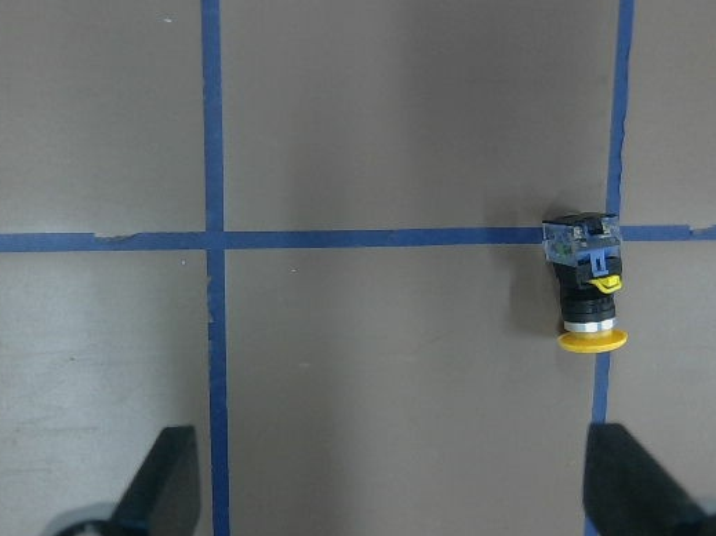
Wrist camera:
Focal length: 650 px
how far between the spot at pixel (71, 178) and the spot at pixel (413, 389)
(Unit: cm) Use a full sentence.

Going straight from the spot at pixel (71, 178) to the spot at pixel (413, 389) covers 22.5cm.

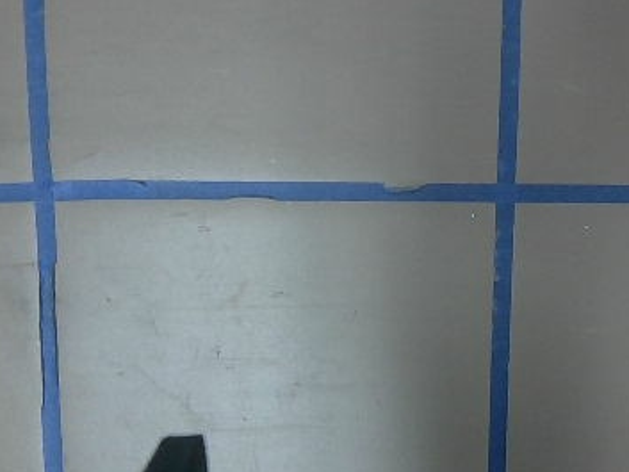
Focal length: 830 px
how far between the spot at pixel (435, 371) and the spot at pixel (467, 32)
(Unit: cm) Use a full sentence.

Going straight from the spot at pixel (435, 371) to the spot at pixel (467, 32) covers 17.7cm.

